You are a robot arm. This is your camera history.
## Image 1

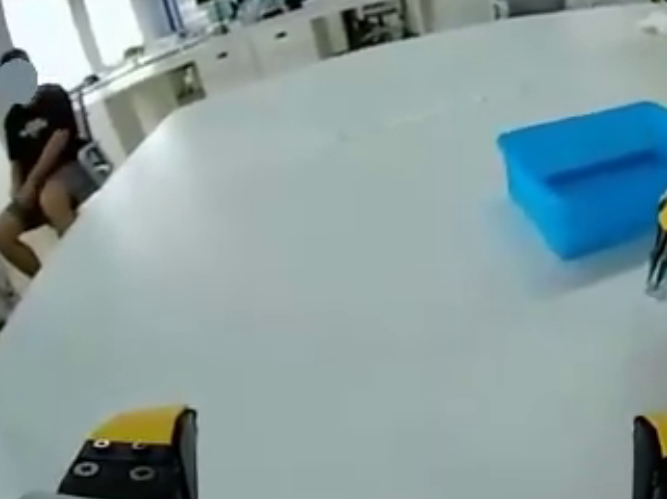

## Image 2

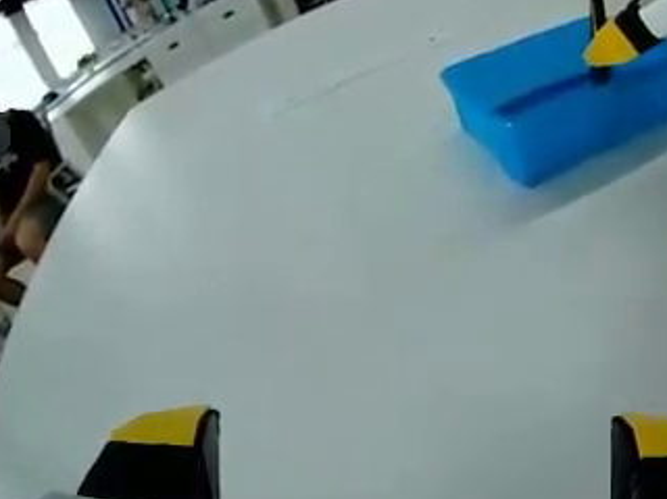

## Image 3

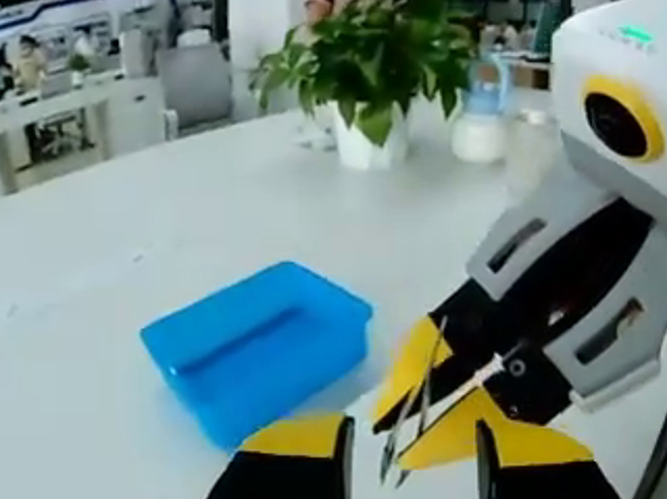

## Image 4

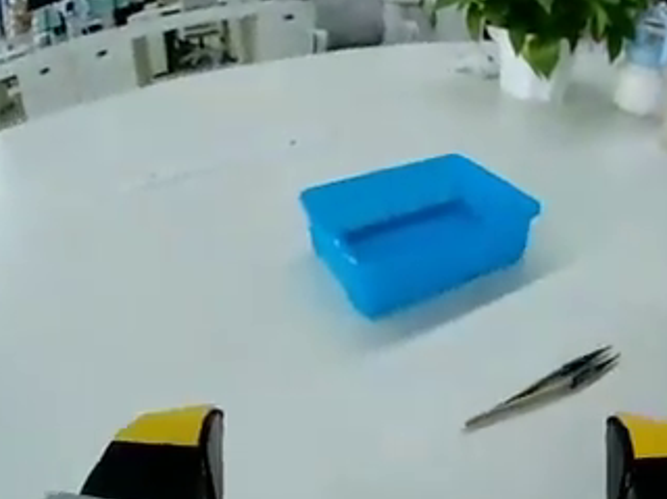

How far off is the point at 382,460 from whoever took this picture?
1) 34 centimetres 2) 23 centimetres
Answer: 2
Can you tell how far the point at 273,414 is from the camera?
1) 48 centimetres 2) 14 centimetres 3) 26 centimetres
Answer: 3
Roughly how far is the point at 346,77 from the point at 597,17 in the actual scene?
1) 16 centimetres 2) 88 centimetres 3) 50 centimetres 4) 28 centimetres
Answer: 3
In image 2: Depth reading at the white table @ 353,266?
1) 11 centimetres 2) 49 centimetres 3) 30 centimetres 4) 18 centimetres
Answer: 3
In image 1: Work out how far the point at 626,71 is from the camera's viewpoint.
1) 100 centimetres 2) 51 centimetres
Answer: 2
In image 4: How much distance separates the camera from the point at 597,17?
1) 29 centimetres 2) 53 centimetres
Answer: 2
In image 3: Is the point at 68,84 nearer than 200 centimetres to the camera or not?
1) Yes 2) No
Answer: 2
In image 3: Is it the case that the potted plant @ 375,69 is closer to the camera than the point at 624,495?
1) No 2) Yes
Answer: 1
